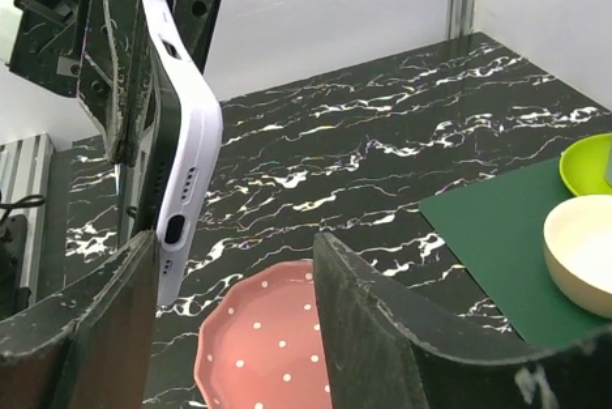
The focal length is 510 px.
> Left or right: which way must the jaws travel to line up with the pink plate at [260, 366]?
Right
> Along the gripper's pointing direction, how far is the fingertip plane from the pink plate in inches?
3.0 in
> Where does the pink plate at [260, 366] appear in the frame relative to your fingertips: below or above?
Below
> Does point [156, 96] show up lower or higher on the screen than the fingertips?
Higher
